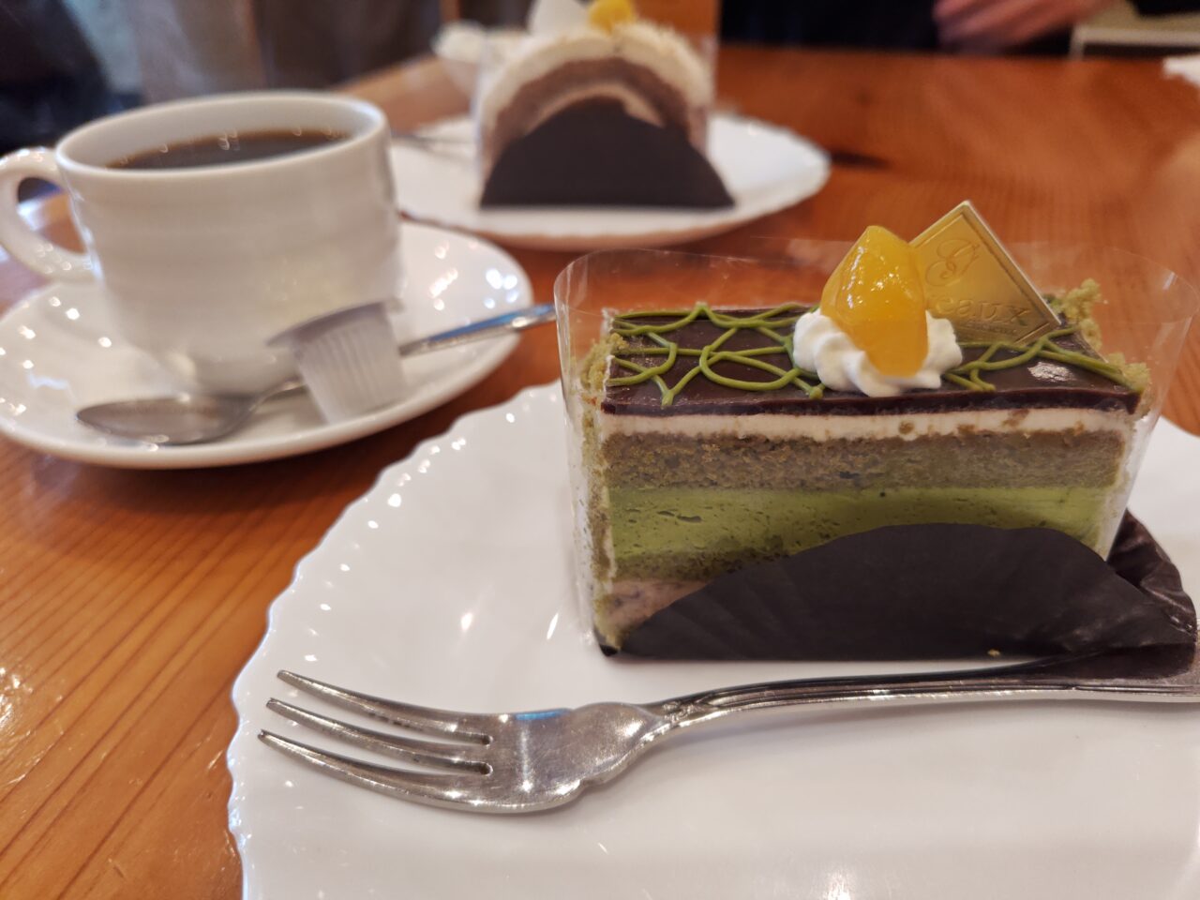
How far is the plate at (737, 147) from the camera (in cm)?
35.7
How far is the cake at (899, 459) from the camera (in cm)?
14.7
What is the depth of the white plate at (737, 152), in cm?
35.7
